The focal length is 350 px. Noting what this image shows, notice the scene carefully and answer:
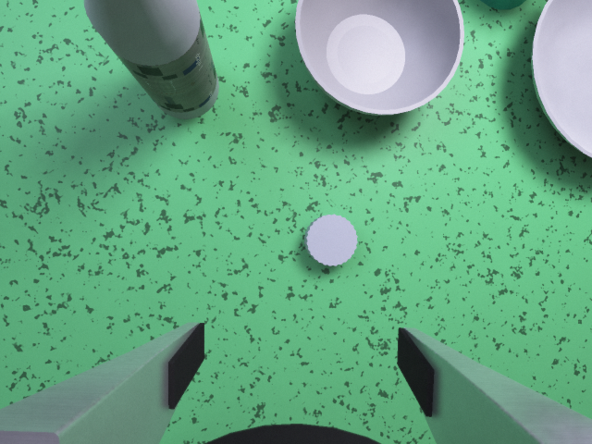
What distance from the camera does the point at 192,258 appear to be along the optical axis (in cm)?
26.4

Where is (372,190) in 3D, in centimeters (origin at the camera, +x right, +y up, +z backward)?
(6.1, 2.5, -28.0)

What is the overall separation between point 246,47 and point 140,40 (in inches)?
5.02

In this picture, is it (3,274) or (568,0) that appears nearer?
(3,274)

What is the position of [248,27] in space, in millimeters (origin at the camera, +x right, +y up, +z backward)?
(-37, 151, -274)

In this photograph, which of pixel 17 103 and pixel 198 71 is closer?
pixel 198 71

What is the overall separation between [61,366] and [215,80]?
0.760 feet

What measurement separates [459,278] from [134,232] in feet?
0.839

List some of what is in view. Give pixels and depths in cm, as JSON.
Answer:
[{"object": "bowl", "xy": [380, 50], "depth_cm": 28.0}, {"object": "bottle", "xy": [161, 50], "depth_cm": 16.9}, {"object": "cap", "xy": [330, 240], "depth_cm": 26.0}]

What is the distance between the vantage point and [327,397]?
0.272 metres

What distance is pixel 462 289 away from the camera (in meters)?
0.285

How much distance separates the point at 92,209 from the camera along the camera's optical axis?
0.847 ft

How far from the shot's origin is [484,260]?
11.34 inches

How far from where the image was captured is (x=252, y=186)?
0.888 ft

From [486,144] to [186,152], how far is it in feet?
0.792

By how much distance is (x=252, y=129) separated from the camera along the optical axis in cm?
27.2

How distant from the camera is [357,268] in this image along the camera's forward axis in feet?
0.909
